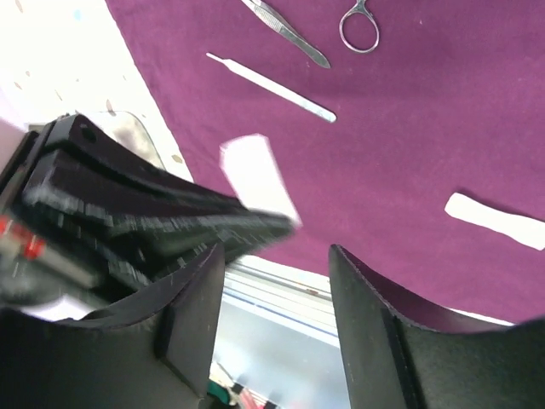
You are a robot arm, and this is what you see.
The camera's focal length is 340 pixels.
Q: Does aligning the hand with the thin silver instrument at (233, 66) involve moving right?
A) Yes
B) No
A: B
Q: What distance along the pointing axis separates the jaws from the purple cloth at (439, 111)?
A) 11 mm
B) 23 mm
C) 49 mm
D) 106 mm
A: D
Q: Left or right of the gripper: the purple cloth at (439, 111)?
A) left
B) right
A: B
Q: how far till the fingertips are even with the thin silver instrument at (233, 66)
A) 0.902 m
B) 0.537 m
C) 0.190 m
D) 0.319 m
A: C
